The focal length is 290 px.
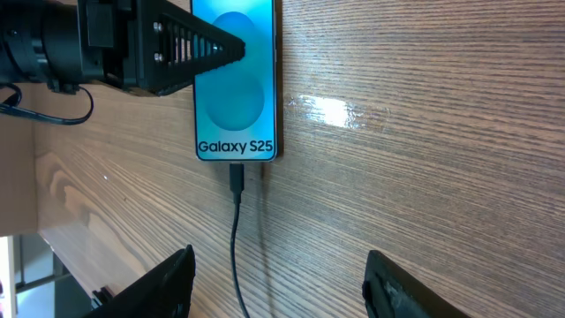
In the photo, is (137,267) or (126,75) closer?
(126,75)

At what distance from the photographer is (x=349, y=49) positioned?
0.196 meters

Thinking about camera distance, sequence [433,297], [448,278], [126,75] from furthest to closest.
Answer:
[126,75]
[448,278]
[433,297]

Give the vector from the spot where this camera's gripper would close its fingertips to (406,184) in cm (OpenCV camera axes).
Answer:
(8.0, -1.8, 8.5)

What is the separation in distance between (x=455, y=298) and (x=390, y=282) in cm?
13.1

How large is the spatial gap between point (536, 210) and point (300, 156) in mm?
143

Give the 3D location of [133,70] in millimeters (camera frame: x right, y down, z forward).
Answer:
(-100, -60, 195)

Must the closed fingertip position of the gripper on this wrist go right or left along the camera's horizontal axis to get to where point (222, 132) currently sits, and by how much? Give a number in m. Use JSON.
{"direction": "left", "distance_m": 0.047}

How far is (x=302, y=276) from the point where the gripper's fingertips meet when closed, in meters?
0.153

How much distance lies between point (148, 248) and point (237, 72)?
0.283 metres

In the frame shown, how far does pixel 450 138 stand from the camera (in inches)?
6.44

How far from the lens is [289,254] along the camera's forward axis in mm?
240

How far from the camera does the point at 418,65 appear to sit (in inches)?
6.73

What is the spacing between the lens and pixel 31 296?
7.212 ft

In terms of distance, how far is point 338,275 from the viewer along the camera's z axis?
8.41 inches

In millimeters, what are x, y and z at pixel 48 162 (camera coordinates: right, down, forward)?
(-513, 11, 628)

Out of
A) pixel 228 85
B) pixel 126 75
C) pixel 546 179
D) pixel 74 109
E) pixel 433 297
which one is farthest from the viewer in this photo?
pixel 74 109

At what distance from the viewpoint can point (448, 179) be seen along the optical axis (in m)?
0.165

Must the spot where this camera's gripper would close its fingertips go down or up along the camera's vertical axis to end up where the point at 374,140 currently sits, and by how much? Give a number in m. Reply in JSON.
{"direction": "up", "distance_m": 0.047}

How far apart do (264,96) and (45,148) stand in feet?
2.140

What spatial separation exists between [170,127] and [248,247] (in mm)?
165

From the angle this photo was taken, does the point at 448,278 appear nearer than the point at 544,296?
No

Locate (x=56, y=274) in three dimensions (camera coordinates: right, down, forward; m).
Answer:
(-1.735, 0.905, 2.206)

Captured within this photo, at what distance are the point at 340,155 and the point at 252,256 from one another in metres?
0.131

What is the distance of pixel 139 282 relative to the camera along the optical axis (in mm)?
69

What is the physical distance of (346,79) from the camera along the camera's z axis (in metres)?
0.199

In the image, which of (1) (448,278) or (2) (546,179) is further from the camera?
(1) (448,278)
